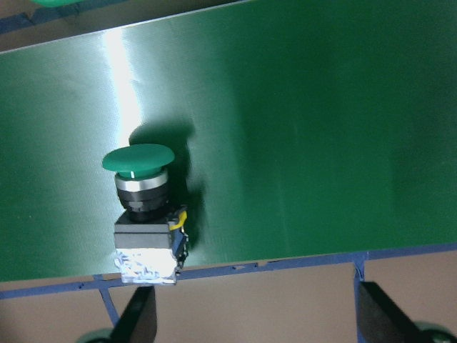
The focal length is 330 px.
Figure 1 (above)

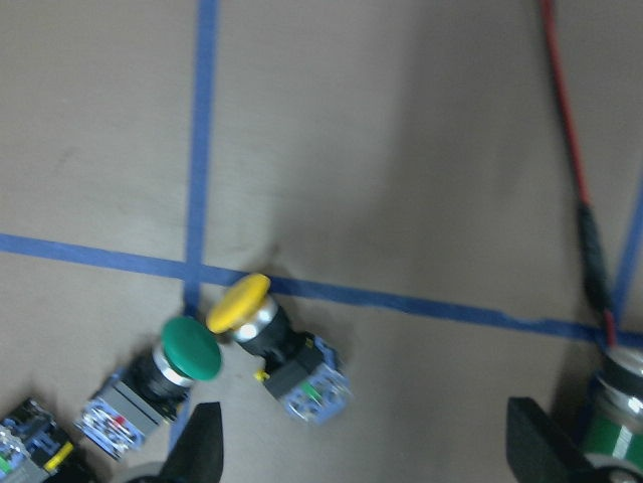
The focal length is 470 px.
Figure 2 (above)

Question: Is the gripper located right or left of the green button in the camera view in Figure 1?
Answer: right

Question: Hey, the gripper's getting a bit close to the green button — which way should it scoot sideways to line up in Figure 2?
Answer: left

